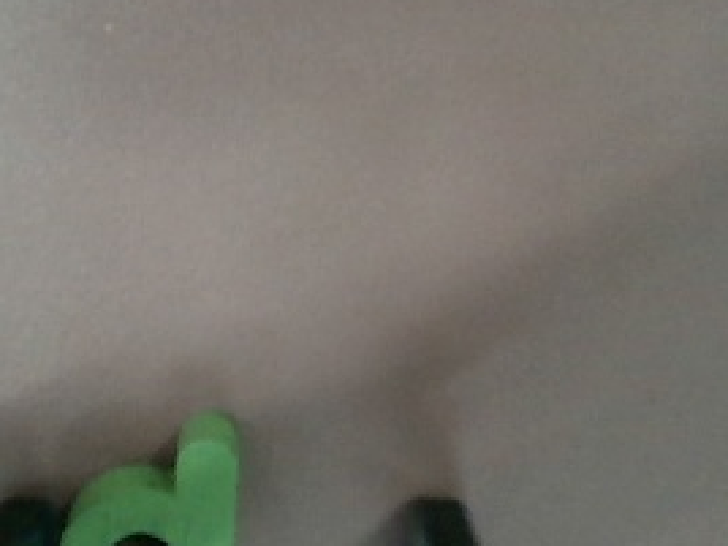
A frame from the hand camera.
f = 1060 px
the surface at column 243, row 42 distance from viewpoint: 133 mm
range to the surface at column 180, row 476: 143 mm
the surface at column 256, row 292 depth from viewpoint: 144 mm
range the surface at column 256, row 292 to the surface at column 533, row 378: 41 mm
the surface at column 533, row 378 camera distance: 152 mm
distance between the surface at column 609, row 69 and the surface at column 571, row 433: 52 mm
camera range to the surface at column 63, row 156: 136 mm
estimated depth of the surface at column 609, row 69: 138 mm
